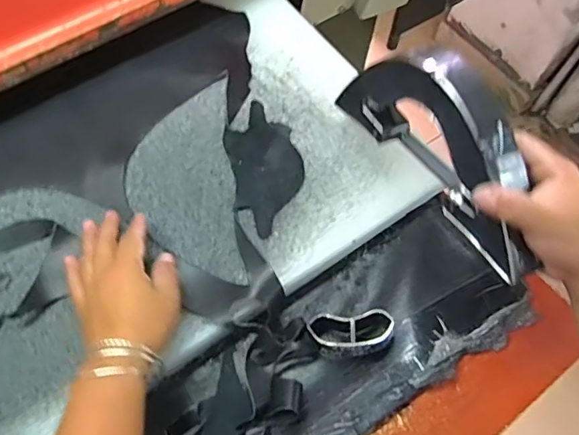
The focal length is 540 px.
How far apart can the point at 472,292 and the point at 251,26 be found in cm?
40.8

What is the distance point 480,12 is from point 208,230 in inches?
68.02

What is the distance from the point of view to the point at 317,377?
1.677 feet

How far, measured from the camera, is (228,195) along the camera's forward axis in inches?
21.92

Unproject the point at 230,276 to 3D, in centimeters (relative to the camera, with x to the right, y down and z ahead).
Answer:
(-5.7, 5.7, 51.8)

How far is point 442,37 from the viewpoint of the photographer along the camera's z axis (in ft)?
6.737

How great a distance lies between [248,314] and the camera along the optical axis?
49.0 centimetres

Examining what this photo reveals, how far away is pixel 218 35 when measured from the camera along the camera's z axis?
65.9 cm

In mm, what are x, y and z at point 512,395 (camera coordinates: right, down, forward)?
(206, 164, 498)

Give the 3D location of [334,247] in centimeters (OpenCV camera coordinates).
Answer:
(4.6, 3.1, 54.3)

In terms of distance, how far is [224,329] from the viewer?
1.605 feet

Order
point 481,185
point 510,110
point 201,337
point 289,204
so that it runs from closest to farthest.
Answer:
point 481,185 < point 201,337 < point 289,204 < point 510,110

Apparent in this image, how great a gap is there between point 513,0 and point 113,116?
1.618m

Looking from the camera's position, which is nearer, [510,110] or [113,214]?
[113,214]

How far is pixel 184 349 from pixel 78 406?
0.394ft

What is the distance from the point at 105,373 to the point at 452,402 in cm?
30.8

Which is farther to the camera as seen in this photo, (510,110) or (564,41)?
(510,110)

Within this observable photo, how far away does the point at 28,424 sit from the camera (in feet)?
1.466

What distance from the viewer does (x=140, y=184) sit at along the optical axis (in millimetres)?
558

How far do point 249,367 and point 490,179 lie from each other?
0.878 ft

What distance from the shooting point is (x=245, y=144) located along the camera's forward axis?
57.8 cm

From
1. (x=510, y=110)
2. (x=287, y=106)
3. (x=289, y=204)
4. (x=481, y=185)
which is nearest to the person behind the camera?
(x=481, y=185)

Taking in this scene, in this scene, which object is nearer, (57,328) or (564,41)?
(57,328)
